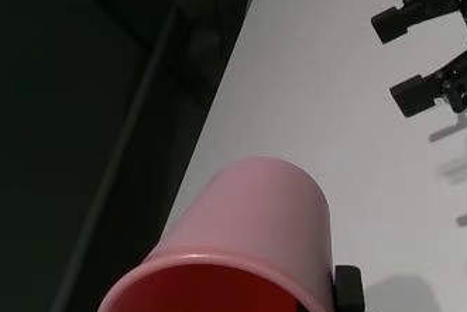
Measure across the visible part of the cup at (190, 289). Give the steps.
Physical size ≈ 6.5 cm
Endpoints: (99, 308), (330, 261)
Apparent size = √((330 - 99)² + (308 - 261)²) = 236 px
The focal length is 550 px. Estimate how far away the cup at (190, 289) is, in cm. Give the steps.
Distance from the camera = focal length × physical size / apparent size = 550 × 6.5 / 236 = 15.1 cm
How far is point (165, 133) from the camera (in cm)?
141.0
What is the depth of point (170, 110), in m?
1.459
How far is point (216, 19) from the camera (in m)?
1.267
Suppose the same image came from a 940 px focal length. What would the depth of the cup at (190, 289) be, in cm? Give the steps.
Distance from the camera = focal length × physical size / apparent size = 940 × 6.5 / 236 = 25.9 cm
